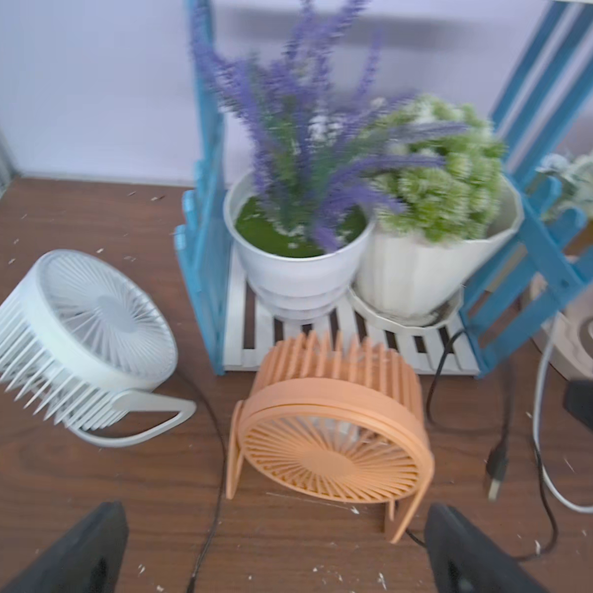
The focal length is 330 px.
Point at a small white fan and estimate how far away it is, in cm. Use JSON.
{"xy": [79, 342], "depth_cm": 22.9}
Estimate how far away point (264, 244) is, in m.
0.298
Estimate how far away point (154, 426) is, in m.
0.319
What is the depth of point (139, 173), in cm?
53.3
